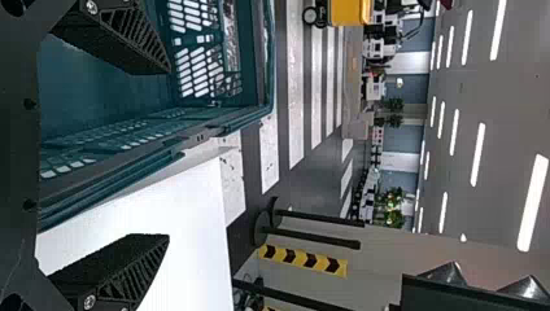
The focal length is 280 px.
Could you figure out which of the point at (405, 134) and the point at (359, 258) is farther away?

the point at (405, 134)

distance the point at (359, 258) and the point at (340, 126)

13.6 ft

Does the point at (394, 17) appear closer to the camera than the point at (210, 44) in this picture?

no

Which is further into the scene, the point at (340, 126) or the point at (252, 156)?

the point at (340, 126)

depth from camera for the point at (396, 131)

44.9 ft

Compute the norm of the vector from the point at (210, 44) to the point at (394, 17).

31.7 ft

